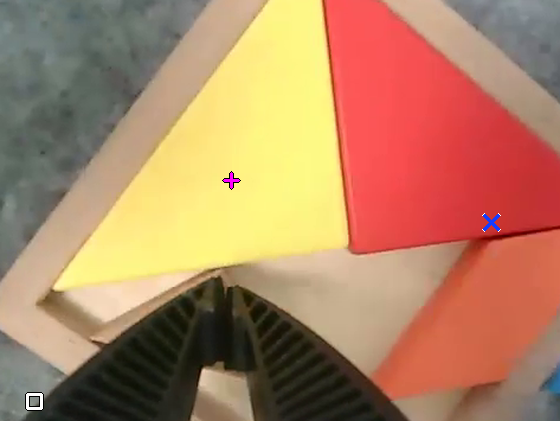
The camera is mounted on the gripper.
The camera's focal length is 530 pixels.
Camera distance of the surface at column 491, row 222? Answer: 0.128 m, roughly.
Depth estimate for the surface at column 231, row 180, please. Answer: Depth: 0.121 m.
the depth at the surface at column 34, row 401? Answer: Close to 0.129 m.
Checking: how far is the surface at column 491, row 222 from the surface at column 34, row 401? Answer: Roughly 0.118 m in a straight line.
